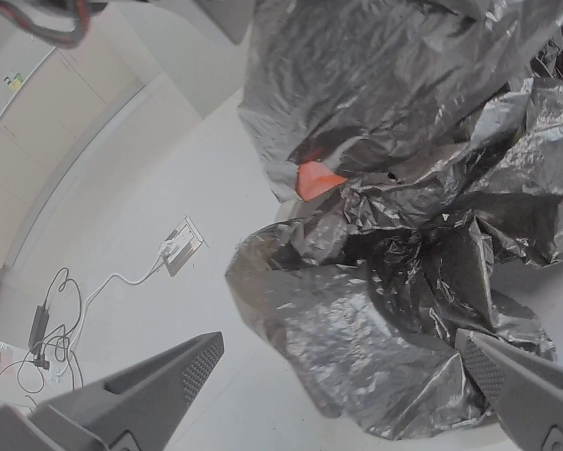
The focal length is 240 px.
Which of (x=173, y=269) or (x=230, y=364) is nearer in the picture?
(x=230, y=364)

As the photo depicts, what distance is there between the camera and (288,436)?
307 mm

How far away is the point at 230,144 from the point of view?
0.719 meters

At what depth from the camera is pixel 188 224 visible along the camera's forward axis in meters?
0.628

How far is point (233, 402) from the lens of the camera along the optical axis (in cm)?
36.8

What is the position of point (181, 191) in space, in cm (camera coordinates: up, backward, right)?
(9.8, -71.5, -29.9)

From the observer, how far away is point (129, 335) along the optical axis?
21.83 inches

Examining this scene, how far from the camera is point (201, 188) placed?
67.4 centimetres

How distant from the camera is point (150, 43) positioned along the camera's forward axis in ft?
2.078

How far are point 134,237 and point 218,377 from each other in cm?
52.5

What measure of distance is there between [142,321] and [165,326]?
3.70 inches

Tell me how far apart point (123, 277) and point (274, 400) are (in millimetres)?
561

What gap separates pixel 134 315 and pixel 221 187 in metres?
0.399

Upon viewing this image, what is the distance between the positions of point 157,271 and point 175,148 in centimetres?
49.0

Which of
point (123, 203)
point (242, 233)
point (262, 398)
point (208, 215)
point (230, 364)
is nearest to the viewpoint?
point (262, 398)

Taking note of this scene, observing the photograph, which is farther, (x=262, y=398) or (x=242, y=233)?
(x=242, y=233)

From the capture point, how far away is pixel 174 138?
3.054 ft

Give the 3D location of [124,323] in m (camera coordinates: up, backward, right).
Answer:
(-0.253, -0.582, -0.421)

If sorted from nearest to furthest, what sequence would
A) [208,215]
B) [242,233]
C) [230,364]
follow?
[230,364] → [242,233] → [208,215]

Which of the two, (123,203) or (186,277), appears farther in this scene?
(123,203)

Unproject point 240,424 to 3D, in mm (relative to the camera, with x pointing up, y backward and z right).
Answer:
(-326, -345, -83)

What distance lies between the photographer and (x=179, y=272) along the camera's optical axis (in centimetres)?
56.4

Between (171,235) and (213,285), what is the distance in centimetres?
22.7
